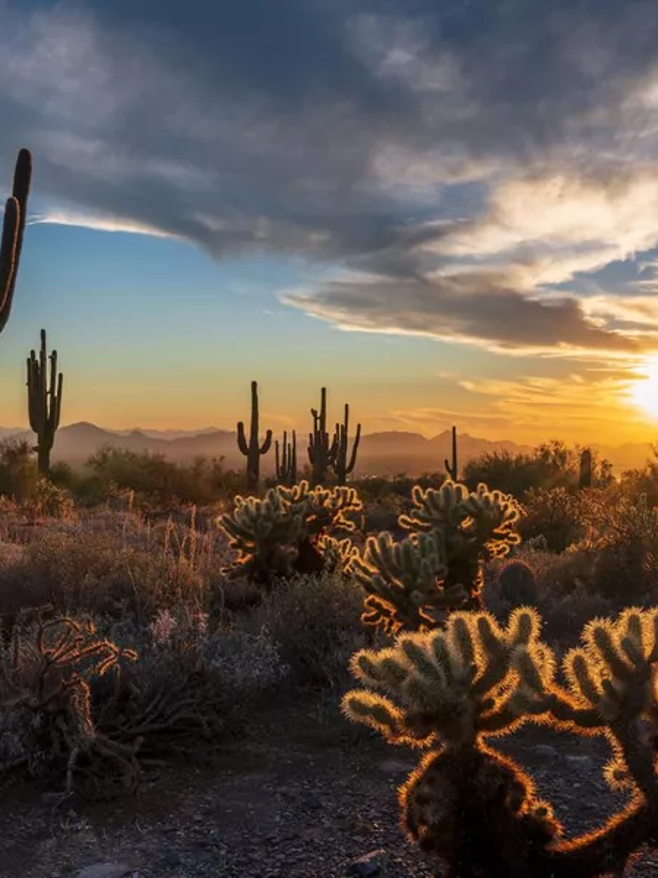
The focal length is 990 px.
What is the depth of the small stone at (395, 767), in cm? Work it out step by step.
Edge pixels: (379, 764), (411, 770)
Actual span ≈ 19.2 cm
Apparent span = √((411 - 379)² + (770 - 764)²) = 33 px
Depth = focal length × actual span / apparent span = 990 × 19.2 / 33 = 576.0 cm
